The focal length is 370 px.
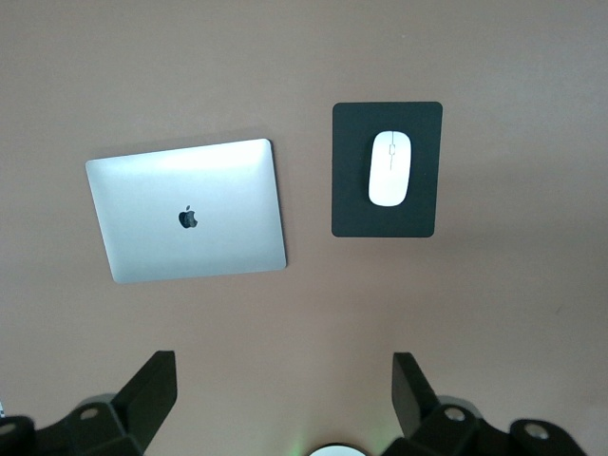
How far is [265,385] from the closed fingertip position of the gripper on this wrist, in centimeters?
55.8

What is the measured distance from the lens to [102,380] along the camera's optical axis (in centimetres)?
69.0

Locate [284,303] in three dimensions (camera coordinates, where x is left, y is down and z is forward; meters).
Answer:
(0.039, 0.123, 0.634)

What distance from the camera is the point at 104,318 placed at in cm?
66.0

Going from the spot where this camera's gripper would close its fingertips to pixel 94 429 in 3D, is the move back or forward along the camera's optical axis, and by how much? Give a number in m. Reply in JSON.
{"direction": "back", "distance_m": 0.067}

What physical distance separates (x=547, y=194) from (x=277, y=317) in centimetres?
48.0

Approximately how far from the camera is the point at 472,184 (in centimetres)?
57.2

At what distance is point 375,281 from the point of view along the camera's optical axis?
616 mm

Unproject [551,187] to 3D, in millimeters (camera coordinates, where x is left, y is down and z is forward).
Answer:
(-380, -69, 567)

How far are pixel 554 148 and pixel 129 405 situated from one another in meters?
0.642

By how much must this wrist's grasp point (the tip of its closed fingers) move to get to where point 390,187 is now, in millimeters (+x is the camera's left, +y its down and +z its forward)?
(-138, -130, 396)

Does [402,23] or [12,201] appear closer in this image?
[402,23]

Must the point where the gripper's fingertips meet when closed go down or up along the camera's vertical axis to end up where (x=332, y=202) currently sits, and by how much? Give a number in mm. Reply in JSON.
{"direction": "up", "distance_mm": 109}

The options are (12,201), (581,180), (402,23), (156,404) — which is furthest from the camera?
(12,201)

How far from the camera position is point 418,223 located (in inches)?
23.23

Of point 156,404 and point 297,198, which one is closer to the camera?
point 156,404

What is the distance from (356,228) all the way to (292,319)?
195mm

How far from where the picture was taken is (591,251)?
0.586m

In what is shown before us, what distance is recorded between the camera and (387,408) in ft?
2.201

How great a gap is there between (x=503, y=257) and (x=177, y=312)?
0.560 metres

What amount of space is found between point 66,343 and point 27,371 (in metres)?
0.106

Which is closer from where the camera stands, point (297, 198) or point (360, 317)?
point (297, 198)

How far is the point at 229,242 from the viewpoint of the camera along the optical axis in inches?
23.93

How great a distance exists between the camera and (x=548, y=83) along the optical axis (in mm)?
534

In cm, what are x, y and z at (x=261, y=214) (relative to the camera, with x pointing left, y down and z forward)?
(7.3, -2.9, 59.2)

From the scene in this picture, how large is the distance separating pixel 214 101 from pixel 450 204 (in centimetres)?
40.3

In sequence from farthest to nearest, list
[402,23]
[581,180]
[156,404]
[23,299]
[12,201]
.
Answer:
[23,299], [12,201], [581,180], [402,23], [156,404]
